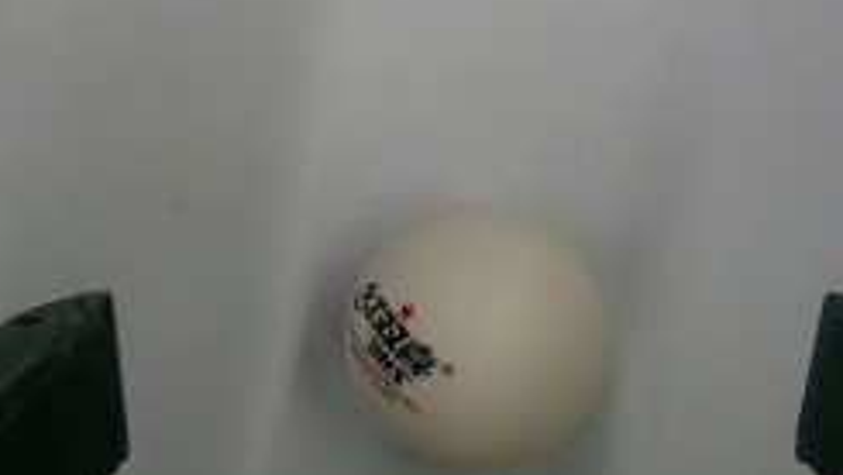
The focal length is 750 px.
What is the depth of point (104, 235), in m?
0.136
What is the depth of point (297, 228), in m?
0.135
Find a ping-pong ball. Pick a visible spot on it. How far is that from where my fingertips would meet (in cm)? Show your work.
Where the fingertips would meet: pixel (463, 318), depth ≈ 11.2 cm
Ping-pong ball: pixel (473, 308), depth ≈ 9.8 cm
Forward = object depth − fingertip depth = 9.8 − 11.2 = -1.4 cm
Right of the fingertips ≈ 0.0 cm
Down from the fingertips ≈ -0.2 cm
Distance = √(forward² + right² + down²) = √((-1.4)² + 0.0² + (-0.2)²) = 1.4 cm
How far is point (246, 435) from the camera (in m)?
0.137
